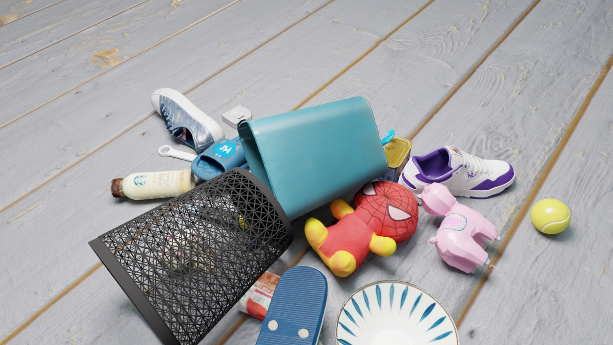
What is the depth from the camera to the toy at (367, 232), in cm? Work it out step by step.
Opposite edges: (314, 249), (416, 198)
True size across the view ≈ 20.6 cm
Size in pixels = √((416 − 314)² + (249 − 198)²) = 114 px
Focal length ≈ 440 px
Distance from the camera = focal length × true size / size in pixels = 440 × 20.6 / 114 = 79.5 cm
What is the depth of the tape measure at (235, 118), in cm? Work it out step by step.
Opposite edges: (226, 123), (248, 109)
True size across the view ≈ 6.5 cm
Size in pixels = √((248 − 226)² + (123 − 109)²) = 26 px
Distance from the camera = focal length × true size / size in pixels = 440 × 6.5 / 26 = 110.0 cm
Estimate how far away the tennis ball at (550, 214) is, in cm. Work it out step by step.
Opposite edges: (530, 216), (571, 216)
True size across the view ≈ 7.5 cm
Size in pixels = 571 − 530 = 41 px
Distance from the camera = focal length × true size / size in pixels = 440 × 7.5 / 41 = 80.5 cm
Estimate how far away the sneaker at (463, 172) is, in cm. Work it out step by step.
Opposite edges: (403, 167), (515, 175)
True size across the view ≈ 22.1 cm
Size in pixels = √((515 − 403)² + (175 − 167)²) = 112 px
Distance from the camera = focal length × true size / size in pixels = 440 × 22.1 / 112 = 86.8 cm
